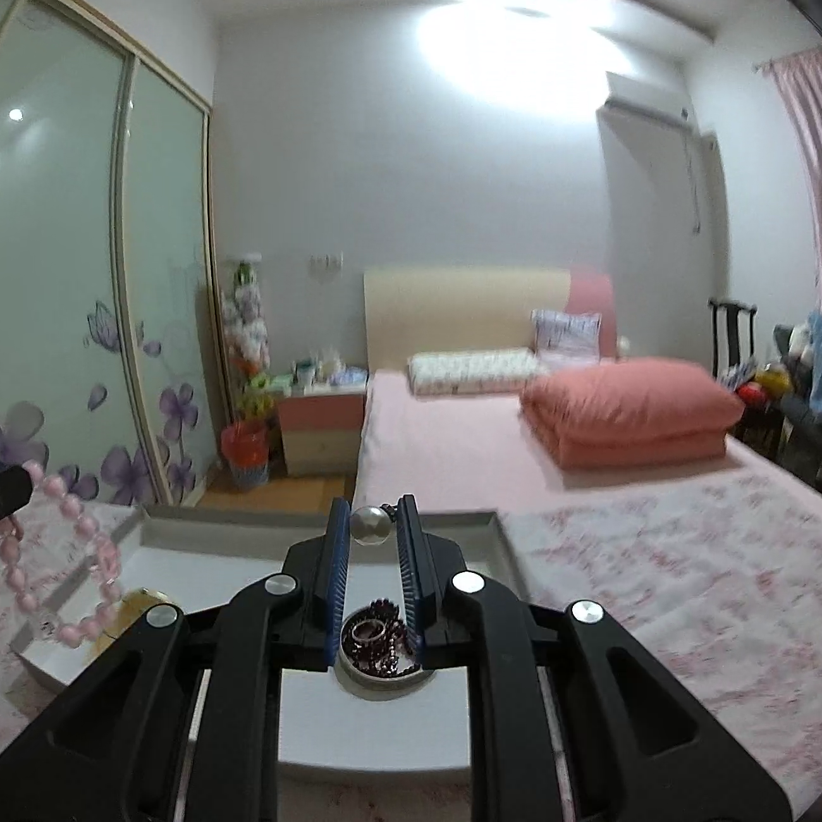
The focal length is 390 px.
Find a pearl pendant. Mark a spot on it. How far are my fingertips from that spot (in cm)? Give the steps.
Where the fingertips would meet: at (377, 519), depth ≈ 12.9 cm
Pearl pendant: at (370, 523), depth ≈ 12.3 cm
Ahead = object depth - fingertip depth = 12.3 - 12.9 = -0.6 cm
Right of the fingertips ≈ -0.2 cm
Down from the fingertips ≈ 0.0 cm
Distance = √(ahead² + right² + down²) = √((-0.6)² + (-0.2)² + 0.0²) = 0.6 cm
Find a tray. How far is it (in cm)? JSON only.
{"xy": [223, 569], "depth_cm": 28.4}
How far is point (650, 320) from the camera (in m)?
2.003
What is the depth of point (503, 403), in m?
1.557
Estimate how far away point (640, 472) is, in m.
0.946
